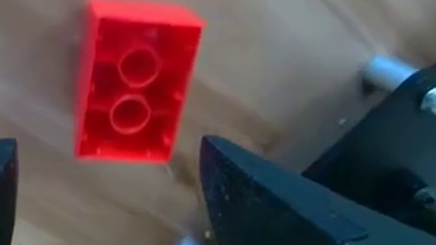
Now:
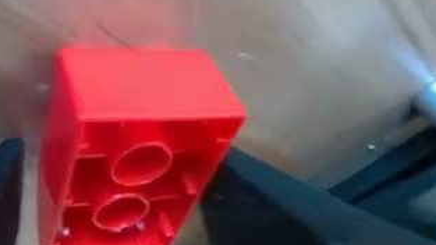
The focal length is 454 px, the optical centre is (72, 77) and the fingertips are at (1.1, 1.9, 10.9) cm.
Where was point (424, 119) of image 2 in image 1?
[378, 92]
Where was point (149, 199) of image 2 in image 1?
[149, 107]
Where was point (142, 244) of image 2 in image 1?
[149, 151]
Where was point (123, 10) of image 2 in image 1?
out of view
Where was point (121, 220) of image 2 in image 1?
[131, 125]
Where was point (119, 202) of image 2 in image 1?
[127, 104]
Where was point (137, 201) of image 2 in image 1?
[140, 105]
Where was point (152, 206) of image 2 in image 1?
[152, 116]
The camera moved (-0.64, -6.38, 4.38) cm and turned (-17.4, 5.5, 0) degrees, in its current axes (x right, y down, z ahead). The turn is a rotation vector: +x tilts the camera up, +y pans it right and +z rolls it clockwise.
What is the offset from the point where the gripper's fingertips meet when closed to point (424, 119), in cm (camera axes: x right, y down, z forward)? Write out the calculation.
In image 1: (378, 92)
Lens distortion: small
Corrected for the turn = (378, 92) rotated by (17.4, -5.5, 0) degrees = (328, -46)
Disparity in y = -46 - 119 = -165 px
Pixels from centre = -46 - 77 = -123 px
Depth = (focal length * move down - pixels from centre * move ahead) / disparity = (454 * (-6.38) - (-123) * 4.38) / (-165) = (-2896.52 - (-538.74)) / (-165) = -2357.78 / (-165) = 14.3 cm
Right of the camera = (x - centre x) * depth / focal length = (424 - 72) * 14.3 / 454 = 11.1 cm
Down from the camera = (y - centre y) * depth / focal length = (119 - 77) * 14.3 / 454 = 1.3 cm
From the fingertips = (right, down, depth) - fingertips = (11.1, 1.3, 14.3) - (1.1, 1.9, 10.9) = (10.0, -0.6, 3.4) cm
If I closed now, would that point be between the fingertips? no
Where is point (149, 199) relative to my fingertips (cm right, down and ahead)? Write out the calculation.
In image 1: (149, 107)
Lens distortion: small
Corrected for the turn = (149, 107) rotated by (17.4, -5.5, 0) degrees = (106, -33)
Disparity in y = -33 - 199 = -232 px
Pixels from centre = -33 - 77 = -110 px
Depth = (focal length * move down - pixels from centre * move ahead) / disparity = (454 * (-6.38) - (-110) * 4.38) / (-232) = (-2896.52 - (-481.8)) / (-232) = -2414.72 / (-232) = 10.4 cm
Right of the camera = (x - centre x) * depth / focal length = (149 - 72) * 10.4 / 454 = 1.8 cm
Down from the camera = (y - centre y) * depth / focal length = (199 - 77) * 10.4 / 454 = 2.8 cm
From the fingertips = (right, down, depth) - fingertips = (1.8, 2.8, 10.4) - (1.1, 1.9, 10.9) = (0.7, 0.9, -0.5) cm
If I closed now, would that point be between the fingertips? yes
